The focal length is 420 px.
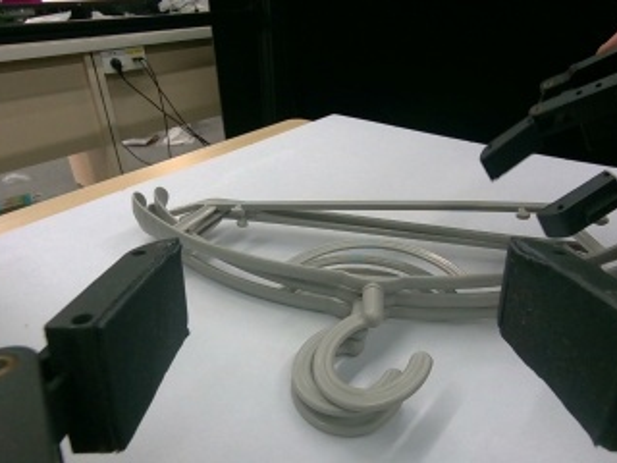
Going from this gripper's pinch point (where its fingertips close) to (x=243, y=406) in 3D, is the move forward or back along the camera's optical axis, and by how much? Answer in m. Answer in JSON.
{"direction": "forward", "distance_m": 0.118}

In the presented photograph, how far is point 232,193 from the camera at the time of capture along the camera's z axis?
18.33 inches

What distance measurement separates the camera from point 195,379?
249mm

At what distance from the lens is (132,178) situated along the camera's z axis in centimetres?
55.7

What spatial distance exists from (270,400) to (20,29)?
4.916 feet

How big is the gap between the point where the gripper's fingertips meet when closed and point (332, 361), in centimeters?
13.6

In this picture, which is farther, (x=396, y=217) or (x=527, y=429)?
(x=396, y=217)

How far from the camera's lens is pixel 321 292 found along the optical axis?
0.951 ft

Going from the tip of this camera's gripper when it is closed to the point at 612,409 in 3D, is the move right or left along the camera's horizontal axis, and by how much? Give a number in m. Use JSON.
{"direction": "right", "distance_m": 0.040}

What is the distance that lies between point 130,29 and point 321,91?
27.87 inches

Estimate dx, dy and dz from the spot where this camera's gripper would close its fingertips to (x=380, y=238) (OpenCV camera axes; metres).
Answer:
(0.053, -0.002, 0.252)

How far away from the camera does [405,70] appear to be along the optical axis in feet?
3.639

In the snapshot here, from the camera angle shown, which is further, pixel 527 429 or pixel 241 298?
pixel 241 298

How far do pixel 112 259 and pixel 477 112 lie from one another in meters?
0.937

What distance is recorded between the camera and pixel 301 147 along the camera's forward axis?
1.929 ft

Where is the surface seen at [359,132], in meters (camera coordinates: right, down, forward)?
(0.078, -0.151, 0.638)

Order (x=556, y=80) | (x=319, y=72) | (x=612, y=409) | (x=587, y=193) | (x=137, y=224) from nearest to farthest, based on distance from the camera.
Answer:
(x=612, y=409) < (x=587, y=193) < (x=556, y=80) < (x=137, y=224) < (x=319, y=72)

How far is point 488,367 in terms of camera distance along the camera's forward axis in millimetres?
251

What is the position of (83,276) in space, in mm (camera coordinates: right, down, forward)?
(-184, 37, 342)

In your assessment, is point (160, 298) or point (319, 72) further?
point (319, 72)

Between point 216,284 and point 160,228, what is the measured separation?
76 millimetres

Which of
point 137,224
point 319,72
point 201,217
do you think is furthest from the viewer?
point 319,72

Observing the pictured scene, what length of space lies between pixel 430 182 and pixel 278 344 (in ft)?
0.960

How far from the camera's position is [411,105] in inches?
44.86

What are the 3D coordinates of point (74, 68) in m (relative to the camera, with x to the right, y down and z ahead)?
(-0.792, -0.551, 1.408)

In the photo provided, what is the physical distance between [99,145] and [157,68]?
1.194 ft

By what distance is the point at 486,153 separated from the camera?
0.884 ft
